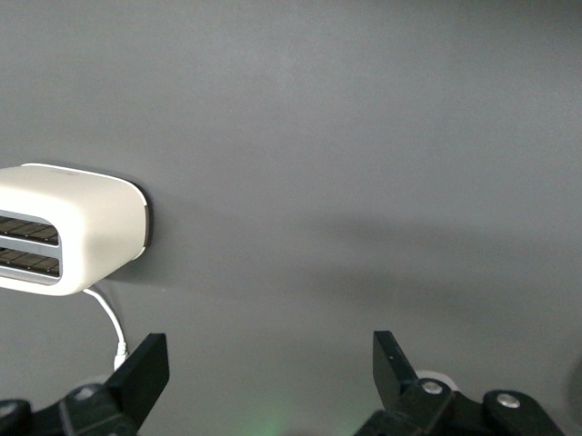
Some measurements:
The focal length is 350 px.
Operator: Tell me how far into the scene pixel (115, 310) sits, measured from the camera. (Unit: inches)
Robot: 24.5 in.
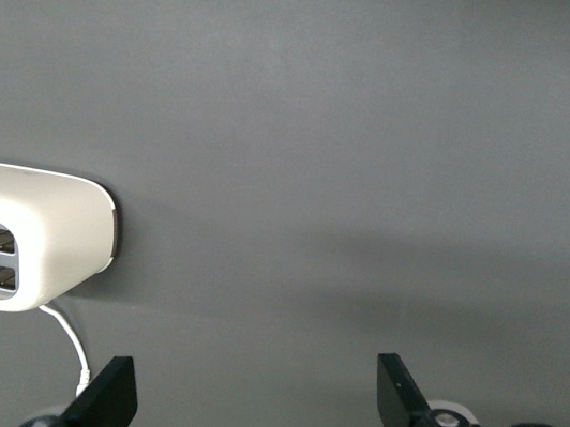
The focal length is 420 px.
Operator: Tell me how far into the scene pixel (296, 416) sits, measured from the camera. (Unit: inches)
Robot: 24.2 in.
